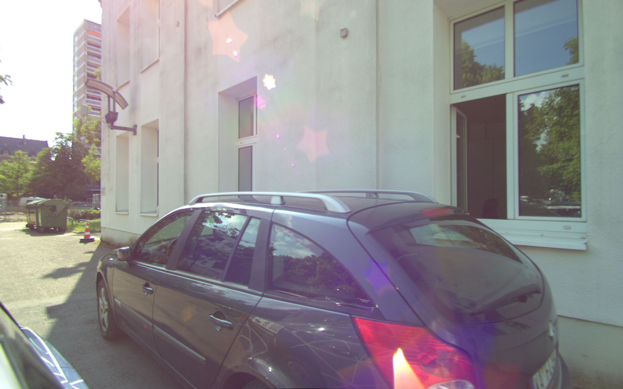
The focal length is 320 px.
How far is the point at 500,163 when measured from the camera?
9.36 ft

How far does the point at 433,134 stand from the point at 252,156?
301cm

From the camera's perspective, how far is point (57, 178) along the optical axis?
5102 cm

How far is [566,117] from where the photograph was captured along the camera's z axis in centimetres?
282

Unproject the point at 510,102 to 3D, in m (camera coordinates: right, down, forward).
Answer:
(1.76, -0.76, 2.79)

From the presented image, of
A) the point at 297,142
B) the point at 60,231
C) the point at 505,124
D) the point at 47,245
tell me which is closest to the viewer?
the point at 505,124

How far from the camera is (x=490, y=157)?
115 inches

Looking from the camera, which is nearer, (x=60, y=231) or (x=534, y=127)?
(x=534, y=127)

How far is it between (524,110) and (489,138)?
34 cm

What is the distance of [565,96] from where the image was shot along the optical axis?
9.15ft

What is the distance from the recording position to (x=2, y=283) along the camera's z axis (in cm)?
597

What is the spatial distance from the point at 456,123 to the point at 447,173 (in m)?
0.45

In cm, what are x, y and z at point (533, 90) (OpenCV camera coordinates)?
(187, -82, 267)

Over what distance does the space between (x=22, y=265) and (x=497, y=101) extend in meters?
9.92

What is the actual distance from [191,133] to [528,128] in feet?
19.4

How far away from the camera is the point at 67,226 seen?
13438 millimetres

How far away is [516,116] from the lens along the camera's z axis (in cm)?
275

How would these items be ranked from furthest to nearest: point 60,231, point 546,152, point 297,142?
1. point 60,231
2. point 297,142
3. point 546,152

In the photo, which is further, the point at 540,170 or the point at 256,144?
the point at 256,144

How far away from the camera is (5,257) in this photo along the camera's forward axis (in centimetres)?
872

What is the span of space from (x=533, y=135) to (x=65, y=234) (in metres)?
18.7

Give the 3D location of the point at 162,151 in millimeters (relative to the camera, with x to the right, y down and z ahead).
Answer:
(-3457, -964, 7740)

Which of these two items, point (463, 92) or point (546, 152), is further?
point (463, 92)
